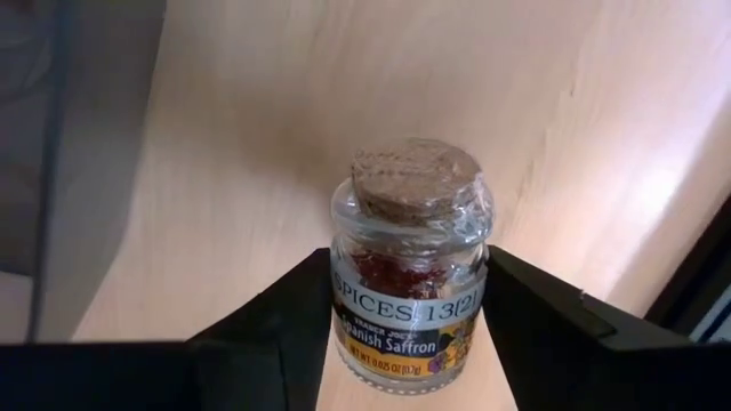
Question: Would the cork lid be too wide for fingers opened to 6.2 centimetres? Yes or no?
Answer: No

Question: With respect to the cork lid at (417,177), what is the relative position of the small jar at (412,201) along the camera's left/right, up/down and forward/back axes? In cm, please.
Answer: 0.2 centimetres left; 0.5 centimetres down; 0.5 centimetres back

